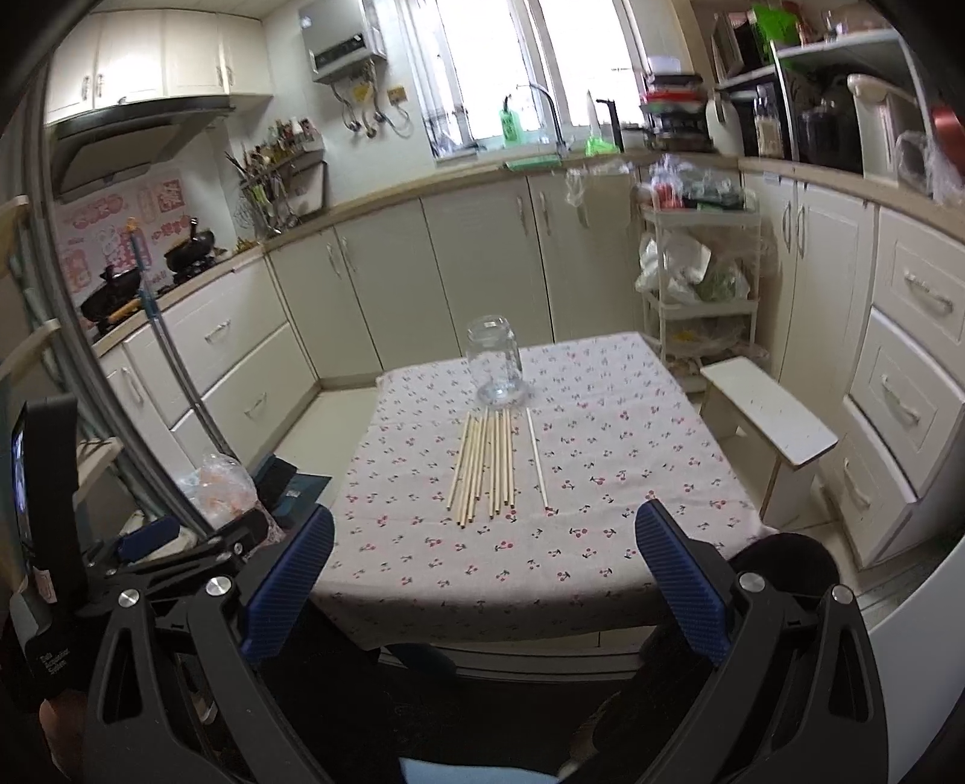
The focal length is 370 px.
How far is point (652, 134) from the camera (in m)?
0.90
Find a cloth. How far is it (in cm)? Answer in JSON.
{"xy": [621, 436], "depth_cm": 47.0}
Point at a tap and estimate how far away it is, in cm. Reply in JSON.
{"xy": [561, 145], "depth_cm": 125.0}
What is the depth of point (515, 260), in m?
1.22
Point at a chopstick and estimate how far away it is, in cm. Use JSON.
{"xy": [528, 409], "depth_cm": 56.1}
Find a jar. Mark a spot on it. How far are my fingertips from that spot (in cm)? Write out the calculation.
Where the fingertips would meet: at (488, 506), depth ≈ 12.9 cm
Jar: at (490, 352), depth ≈ 55.8 cm
Forward = object depth - fingertip depth = 55.8 - 12.9 = 42.9 cm
Right of the fingertips ≈ 0.6 cm
Down from the fingertips ≈ -11.5 cm
Straight-line distance = √(forward² + right² + down²) = √(42.9² + 0.6² + (-11.5)²) = 44.4 cm
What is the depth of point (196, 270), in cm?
114.9
